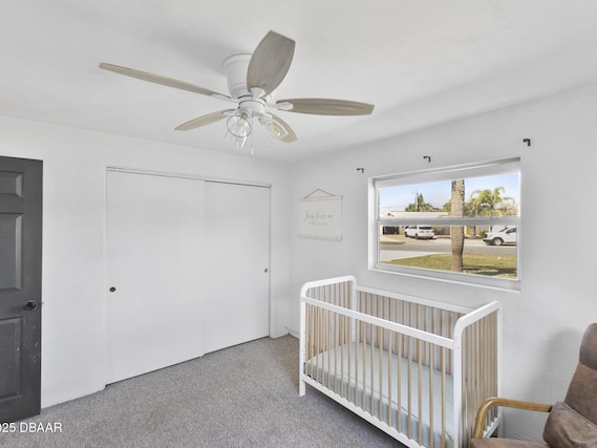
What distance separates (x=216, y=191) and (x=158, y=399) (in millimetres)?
2007

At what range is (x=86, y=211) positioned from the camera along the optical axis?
103 inches

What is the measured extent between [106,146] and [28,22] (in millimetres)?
1611

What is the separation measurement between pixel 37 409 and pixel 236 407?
4.84 ft

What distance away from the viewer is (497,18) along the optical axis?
1.09 meters

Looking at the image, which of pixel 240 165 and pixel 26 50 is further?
pixel 240 165

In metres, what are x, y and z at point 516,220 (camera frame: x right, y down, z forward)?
(1.46, -0.02, 1.95)

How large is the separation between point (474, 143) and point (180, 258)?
2835 mm

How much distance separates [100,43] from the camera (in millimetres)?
1338

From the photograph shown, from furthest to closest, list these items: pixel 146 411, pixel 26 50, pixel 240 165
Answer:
1. pixel 240 165
2. pixel 146 411
3. pixel 26 50

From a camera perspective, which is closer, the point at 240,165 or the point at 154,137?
the point at 154,137

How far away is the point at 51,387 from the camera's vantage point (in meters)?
2.48

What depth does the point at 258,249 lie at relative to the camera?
12.2 ft

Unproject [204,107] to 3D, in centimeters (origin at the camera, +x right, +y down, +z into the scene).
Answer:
(-62, -78, 205)

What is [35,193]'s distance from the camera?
7.83 ft

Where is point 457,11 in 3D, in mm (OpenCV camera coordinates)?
(578, -769, 1062)

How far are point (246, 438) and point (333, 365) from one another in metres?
0.78

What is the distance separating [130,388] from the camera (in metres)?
2.71

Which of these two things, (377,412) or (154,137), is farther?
(154,137)

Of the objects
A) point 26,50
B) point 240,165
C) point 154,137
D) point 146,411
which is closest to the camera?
point 26,50

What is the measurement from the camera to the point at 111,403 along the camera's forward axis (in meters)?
2.49

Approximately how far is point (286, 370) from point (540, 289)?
87.4 inches

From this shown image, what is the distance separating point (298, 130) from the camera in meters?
2.51
